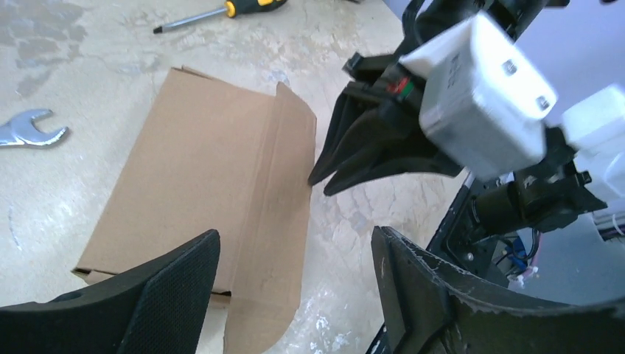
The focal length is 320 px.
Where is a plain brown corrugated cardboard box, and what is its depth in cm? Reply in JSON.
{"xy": [217, 167], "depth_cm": 24.0}
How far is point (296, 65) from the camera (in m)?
0.42
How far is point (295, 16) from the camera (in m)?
0.46
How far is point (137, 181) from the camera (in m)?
0.22
